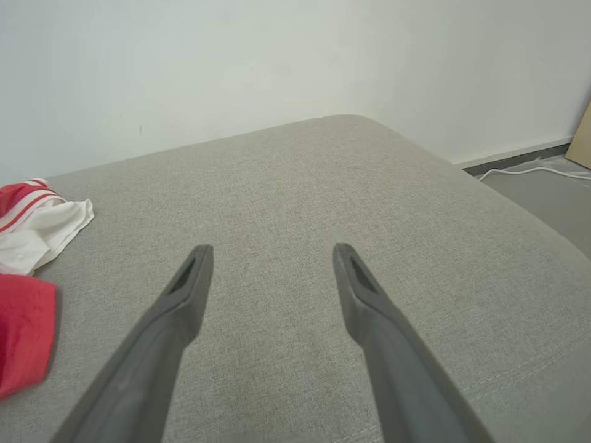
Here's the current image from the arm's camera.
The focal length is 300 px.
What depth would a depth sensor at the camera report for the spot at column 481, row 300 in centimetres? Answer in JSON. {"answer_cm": 24.4}
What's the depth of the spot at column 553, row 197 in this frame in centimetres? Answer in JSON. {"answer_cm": 89.4}
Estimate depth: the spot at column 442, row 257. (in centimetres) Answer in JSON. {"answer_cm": 27.1}
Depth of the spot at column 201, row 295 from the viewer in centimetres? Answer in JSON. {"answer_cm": 9.0}
